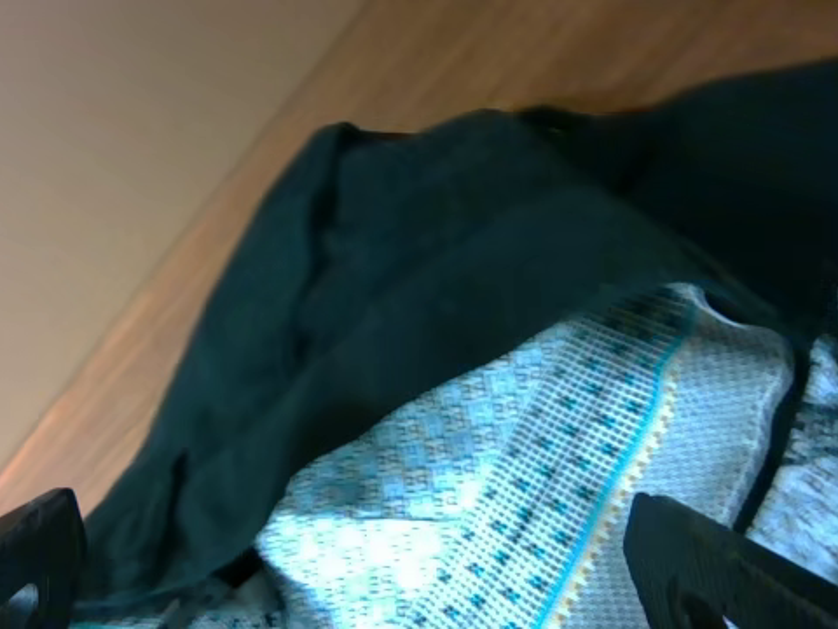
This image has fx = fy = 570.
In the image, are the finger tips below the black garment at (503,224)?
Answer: Yes.
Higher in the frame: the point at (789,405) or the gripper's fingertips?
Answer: The point at (789,405).
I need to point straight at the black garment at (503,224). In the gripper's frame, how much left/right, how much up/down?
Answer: 2.8 centimetres to the right; 3.9 centimetres up.
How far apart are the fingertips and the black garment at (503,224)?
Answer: 6.4 centimetres.
